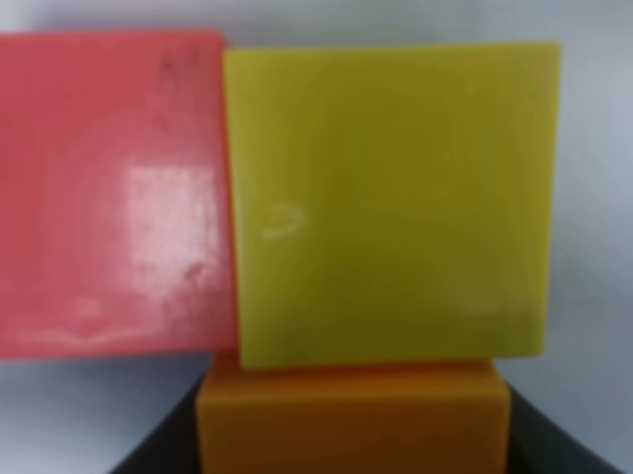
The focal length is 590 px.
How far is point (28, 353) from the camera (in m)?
0.096
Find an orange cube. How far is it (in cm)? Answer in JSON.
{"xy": [351, 419], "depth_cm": 8.6}
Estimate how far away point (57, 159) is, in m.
0.091
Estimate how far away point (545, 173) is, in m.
0.083
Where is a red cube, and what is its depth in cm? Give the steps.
Pixel: (114, 188)
Endpoints: (110, 31), (118, 353)
Size in the image = sqrt((118 - 110)^2 + (353 - 31)^2) = 322 px
Actual size: about 4.9 cm
Depth = focal length * actual size / size in the image = 590 * 4.9 / 322 = 9.0 cm
